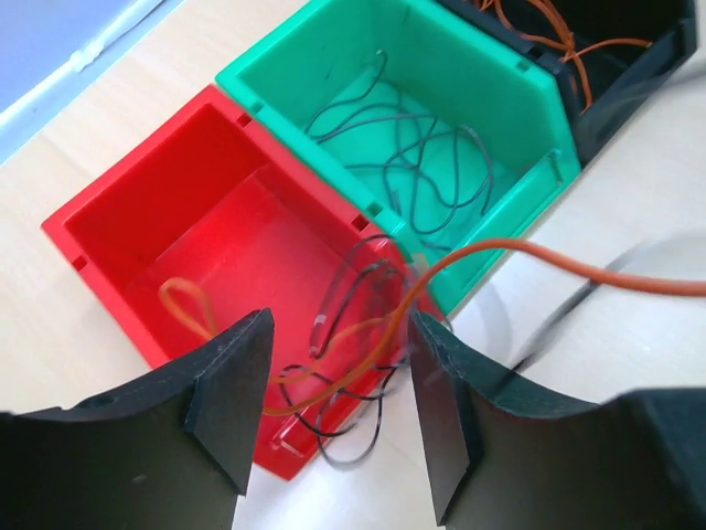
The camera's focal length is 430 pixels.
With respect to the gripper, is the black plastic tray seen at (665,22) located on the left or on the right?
right
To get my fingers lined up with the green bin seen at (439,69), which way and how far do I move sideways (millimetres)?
58 to the right
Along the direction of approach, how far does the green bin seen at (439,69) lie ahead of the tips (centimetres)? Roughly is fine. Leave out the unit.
18
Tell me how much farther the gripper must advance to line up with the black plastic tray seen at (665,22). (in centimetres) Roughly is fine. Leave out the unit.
21
